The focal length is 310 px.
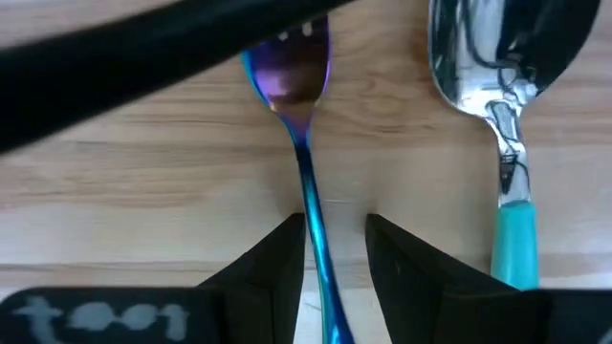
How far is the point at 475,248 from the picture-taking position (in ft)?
0.38

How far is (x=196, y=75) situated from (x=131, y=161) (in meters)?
0.04

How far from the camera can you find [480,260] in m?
0.12

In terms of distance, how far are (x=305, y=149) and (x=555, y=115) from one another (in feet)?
0.25

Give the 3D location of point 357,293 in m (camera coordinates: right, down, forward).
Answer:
(0.020, 0.048, 0.126)

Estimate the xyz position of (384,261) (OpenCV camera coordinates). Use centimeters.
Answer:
(2.1, 2.4, 8.6)

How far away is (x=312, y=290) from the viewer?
0.12 meters

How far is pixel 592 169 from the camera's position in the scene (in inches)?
3.96

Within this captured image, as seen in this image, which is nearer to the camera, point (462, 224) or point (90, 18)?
point (90, 18)

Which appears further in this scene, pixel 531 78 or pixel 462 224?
pixel 462 224

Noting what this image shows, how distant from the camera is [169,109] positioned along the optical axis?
9.3cm

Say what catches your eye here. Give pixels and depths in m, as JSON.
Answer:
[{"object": "fork", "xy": [304, 162], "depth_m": 0.096}]

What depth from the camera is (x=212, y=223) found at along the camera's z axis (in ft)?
0.37

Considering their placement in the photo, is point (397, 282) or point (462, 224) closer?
point (397, 282)

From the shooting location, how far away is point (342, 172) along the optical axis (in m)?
0.10

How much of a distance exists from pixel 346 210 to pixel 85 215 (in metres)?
0.09

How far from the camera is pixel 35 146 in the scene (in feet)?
0.32

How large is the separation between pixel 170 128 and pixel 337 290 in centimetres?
8.1
